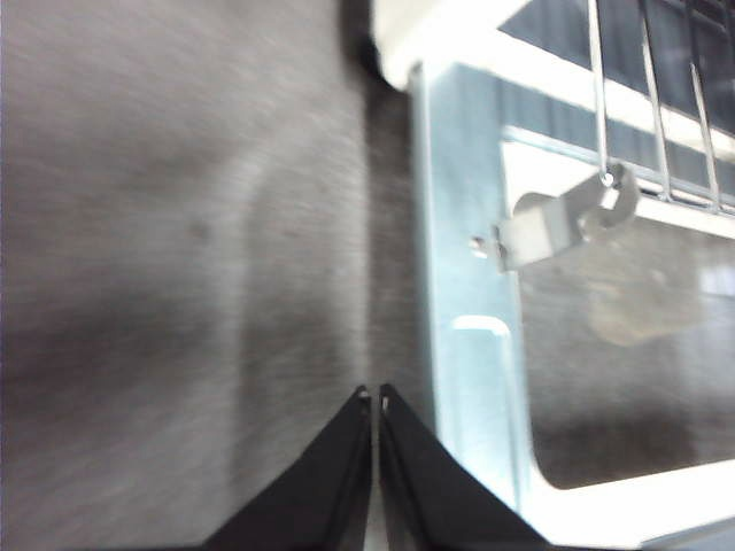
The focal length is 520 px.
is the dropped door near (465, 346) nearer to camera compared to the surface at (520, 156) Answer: Yes.
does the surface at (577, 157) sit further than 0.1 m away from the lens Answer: Yes.
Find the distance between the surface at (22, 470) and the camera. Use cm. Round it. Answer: ~12 cm.
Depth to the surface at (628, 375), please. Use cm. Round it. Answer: ~23 cm.
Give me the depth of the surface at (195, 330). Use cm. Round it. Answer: ~14 cm.
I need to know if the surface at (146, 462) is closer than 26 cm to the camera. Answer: Yes.
